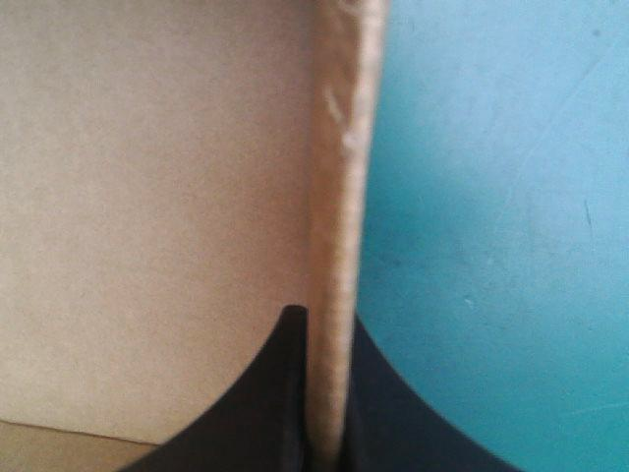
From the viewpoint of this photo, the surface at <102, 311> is 18.0 cm away.
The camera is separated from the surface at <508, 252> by 16.0 cm.
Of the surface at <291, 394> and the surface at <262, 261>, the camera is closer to the surface at <291, 394>.
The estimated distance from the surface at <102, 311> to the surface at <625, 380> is 18.5 cm.
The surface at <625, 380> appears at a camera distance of 16.7 cm.
